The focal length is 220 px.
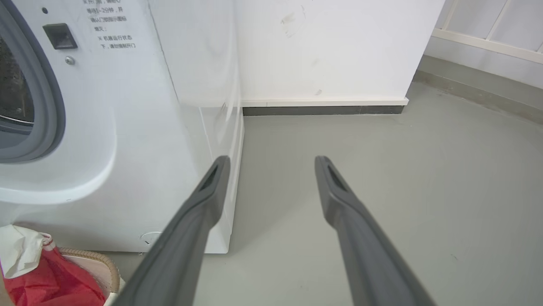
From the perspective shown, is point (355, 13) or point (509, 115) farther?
point (509, 115)

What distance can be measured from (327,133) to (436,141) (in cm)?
40.1

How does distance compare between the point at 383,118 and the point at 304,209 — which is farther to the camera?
the point at 383,118

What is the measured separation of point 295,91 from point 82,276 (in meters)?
0.807

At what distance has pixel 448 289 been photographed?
44.5 cm

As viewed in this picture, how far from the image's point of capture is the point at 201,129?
293mm

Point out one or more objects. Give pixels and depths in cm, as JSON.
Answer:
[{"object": "white wall", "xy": [318, 48], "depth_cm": 74.0}]

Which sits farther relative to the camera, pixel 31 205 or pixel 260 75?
pixel 260 75

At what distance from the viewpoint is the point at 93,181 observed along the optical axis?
0.315 m

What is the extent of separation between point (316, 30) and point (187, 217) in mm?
782

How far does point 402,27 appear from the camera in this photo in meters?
0.696

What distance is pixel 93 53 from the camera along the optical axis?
7.01 inches

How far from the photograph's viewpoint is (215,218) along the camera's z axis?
0.089 metres

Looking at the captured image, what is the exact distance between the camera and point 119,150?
10.09 inches

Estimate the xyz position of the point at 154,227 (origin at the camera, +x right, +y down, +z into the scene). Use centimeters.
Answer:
(-21.7, 13.7, 39.4)

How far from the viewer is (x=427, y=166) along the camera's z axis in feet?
2.310

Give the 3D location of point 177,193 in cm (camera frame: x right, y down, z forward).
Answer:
(-14.1, 6.1, 32.0)

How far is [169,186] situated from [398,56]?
847 mm
